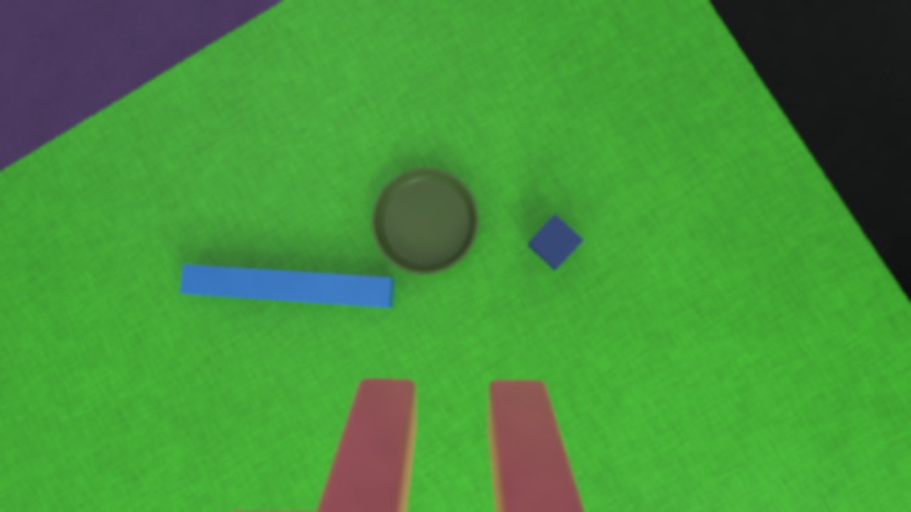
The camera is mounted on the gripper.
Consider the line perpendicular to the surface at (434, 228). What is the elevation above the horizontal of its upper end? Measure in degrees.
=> roughly 90°
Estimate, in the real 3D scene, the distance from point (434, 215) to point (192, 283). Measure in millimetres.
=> roughly 158 millimetres
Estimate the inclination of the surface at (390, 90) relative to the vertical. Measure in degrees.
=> roughly 90°
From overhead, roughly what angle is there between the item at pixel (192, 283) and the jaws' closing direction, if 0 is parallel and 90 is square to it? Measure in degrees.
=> roughly 3°
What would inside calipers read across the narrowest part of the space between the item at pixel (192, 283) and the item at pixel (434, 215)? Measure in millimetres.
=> roughly 8 millimetres
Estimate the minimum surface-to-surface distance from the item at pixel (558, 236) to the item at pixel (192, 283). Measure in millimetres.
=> roughly 87 millimetres
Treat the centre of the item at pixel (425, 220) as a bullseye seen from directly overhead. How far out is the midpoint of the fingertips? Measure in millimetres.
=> roughly 91 millimetres
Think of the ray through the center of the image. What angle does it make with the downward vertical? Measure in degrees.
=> roughly 7°
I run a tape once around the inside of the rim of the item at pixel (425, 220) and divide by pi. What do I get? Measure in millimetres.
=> roughly 64 millimetres
